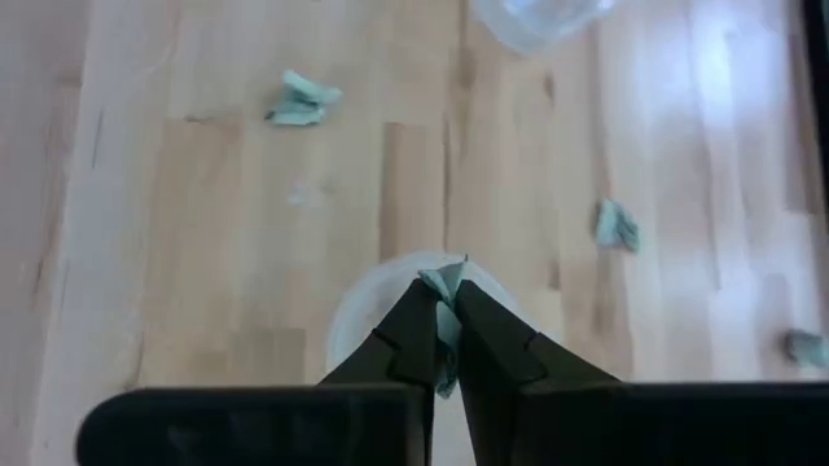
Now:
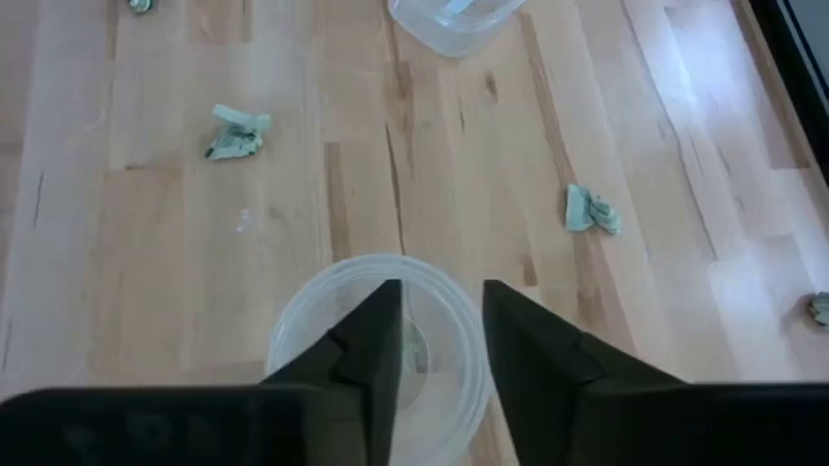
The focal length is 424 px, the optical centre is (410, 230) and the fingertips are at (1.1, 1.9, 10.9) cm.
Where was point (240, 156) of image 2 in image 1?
[302, 124]
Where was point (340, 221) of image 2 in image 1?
[390, 205]
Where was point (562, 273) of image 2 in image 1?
[584, 282]
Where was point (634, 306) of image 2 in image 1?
[640, 321]
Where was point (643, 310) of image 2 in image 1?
[647, 326]
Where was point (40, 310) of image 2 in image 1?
[95, 253]
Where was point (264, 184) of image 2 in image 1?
[322, 156]
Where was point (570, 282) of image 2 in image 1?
[589, 292]
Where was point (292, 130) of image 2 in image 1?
[354, 103]
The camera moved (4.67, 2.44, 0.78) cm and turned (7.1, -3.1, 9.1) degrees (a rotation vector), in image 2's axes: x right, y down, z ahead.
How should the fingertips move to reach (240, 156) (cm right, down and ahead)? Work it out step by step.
Same point in image 1: (302, 124)
Lens distortion: small
With the camera's turn undone = (302, 124) rotated by (-7.1, 3.1, -9.1) degrees = (317, 195)
Disparity in x = 317 - 240 = 77 px
Pixels from centre = 317 - 410 = -93 px
Depth = (focal length * move right - pixels from centre * move ahead) / disparity = (424 * 4.67 - (-93) * 0.78) / 77 = (1980.08 - (-72.54)) / 77 = 2052.62 / 77 = 26.7 cm
Right of the camera = (x - centre x) * depth / focal length = (240 - 410) * 26.7 / 424 = -10.7 cm
Down from the camera = (y - centre y) * depth / focal length = (156 - 230) * 26.7 / 424 = -4.7 cm
Offset = (right, down, depth) - fingertips = (-10.7, -4.7, 26.7) - (1.1, 1.9, 10.9) = (-11.8, -6.6, 15.8) cm
Between the fingers? no
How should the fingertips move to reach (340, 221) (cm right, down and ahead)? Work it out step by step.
Same point in image 1: (390, 205)
Lens distortion: small
With the camera's turn undone = (390, 205) rotated by (-7.1, 3.1, -9.1) degrees = (413, 259)
Disparity in x = 413 - 340 = 73 px
Pixels from centre = 413 - 410 = 3 px
Depth = (focal length * move right - pixels from centre * move ahead) / disparity = (424 * 4.67 - 3 * 0.78) / 73 = (1980.08 - 2.34) / 73 = 1977.74 / 73 = 27.1 cm
Right of the camera = (x - centre x) * depth / focal length = (340 - 410) * 27.1 / 424 = -4.5 cm
Down from the camera = (y - centre y) * depth / focal length = (221 - 230) * 27.1 / 424 = -0.6 cm
Offset = (right, down, depth) - fingertips = (-4.5, -0.6, 27.1) - (1.1, 1.9, 10.9) = (-5.6, -2.5, 16.2) cm
Between the fingers? no
